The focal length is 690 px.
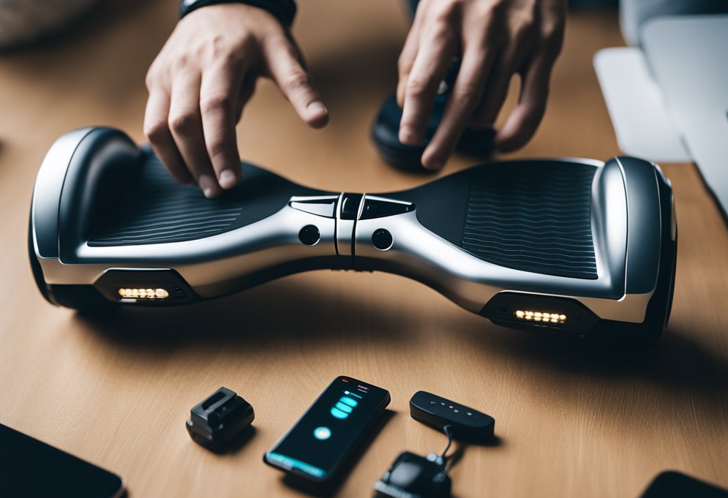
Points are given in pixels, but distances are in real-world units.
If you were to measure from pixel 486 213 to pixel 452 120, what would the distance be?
11 centimetres

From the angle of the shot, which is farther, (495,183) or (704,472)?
(495,183)

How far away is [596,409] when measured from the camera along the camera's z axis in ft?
1.55

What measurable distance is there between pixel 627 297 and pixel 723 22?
0.48 metres

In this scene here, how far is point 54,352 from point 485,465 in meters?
0.34

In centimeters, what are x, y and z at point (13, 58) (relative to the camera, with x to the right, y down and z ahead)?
(-45, -25, 92)

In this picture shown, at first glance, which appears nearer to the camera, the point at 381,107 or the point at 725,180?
the point at 725,180

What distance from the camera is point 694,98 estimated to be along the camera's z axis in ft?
2.20

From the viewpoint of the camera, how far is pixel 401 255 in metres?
0.51

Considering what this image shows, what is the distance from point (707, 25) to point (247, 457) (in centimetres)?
67

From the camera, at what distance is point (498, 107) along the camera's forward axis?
650mm

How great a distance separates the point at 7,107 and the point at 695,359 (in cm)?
78

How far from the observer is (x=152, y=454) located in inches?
18.1

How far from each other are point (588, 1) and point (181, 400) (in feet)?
2.79

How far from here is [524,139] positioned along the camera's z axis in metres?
0.65

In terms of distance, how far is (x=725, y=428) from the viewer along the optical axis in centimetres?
46

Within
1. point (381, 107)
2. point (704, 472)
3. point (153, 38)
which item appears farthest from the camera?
point (153, 38)

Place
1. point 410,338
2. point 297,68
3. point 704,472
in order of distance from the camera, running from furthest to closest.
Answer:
point 297,68 > point 410,338 > point 704,472

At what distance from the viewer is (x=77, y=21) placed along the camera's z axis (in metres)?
0.98

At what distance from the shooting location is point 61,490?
43 centimetres

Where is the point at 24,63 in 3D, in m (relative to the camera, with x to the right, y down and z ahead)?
(-0.43, -0.24, 0.90)

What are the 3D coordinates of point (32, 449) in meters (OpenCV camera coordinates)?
(-0.21, 0.13, 0.45)

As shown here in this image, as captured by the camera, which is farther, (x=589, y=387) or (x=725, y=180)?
(x=725, y=180)
